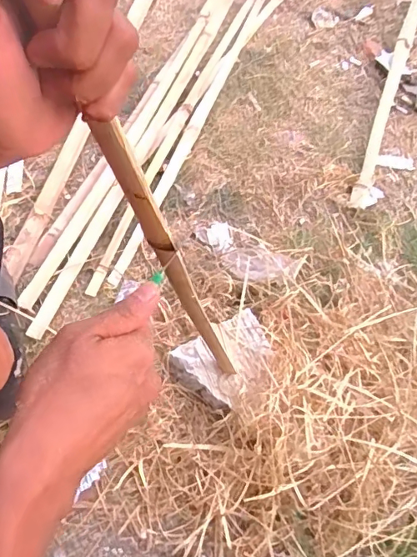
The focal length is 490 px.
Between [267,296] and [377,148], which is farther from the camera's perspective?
[377,148]

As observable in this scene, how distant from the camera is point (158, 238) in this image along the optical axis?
32.2 cm

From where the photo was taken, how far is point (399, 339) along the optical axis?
0.717 metres

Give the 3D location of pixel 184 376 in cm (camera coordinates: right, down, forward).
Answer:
(-3.3, 13.3, 65.8)

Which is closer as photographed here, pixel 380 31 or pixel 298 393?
pixel 298 393

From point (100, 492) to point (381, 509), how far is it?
0.351m

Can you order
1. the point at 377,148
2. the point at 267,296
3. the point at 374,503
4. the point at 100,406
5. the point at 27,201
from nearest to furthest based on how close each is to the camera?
1. the point at 100,406
2. the point at 374,503
3. the point at 267,296
4. the point at 27,201
5. the point at 377,148

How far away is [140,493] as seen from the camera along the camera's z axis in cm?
61.0

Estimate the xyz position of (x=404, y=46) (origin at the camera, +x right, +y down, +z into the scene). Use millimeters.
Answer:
(396, -472, 1034)

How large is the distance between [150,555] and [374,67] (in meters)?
0.990

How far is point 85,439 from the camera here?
0.852ft

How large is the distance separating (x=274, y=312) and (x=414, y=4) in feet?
2.745

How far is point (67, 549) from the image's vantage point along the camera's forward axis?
573 millimetres

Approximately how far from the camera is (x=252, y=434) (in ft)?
2.018

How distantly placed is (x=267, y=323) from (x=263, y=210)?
0.784 ft

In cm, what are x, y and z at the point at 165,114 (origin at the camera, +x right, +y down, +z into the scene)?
(-7.9, -29.8, 89.2)

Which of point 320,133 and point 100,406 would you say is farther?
point 320,133

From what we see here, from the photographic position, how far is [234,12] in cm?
104.4

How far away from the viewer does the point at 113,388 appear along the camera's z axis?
272 millimetres

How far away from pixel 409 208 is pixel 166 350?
51.2 centimetres

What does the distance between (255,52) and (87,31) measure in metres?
0.905

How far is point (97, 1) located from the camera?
0.176 m

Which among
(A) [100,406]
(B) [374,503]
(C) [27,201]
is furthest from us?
(C) [27,201]
